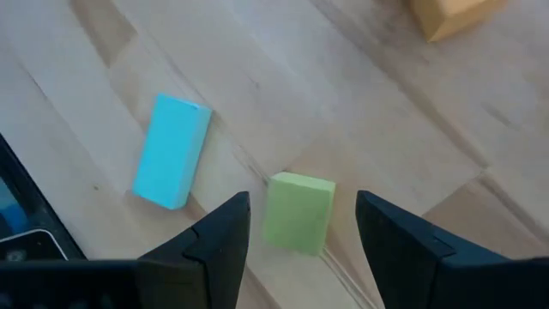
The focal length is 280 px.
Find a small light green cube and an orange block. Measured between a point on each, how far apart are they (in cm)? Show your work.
Small light green cube: pixel (298, 211), depth ≈ 12.8 cm
Orange block: pixel (457, 15), depth ≈ 10.9 cm
Difference in the image plane ≈ 10.1 cm
Depth difference = 12.8 - 10.9 = 1.9 cm
Total distance = √(difference in the image plane² + depth difference²) = √(10.1² + 1.9²) = 10.3 cm
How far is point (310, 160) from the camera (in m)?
0.152
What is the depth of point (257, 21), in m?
0.155
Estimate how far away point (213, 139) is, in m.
0.165
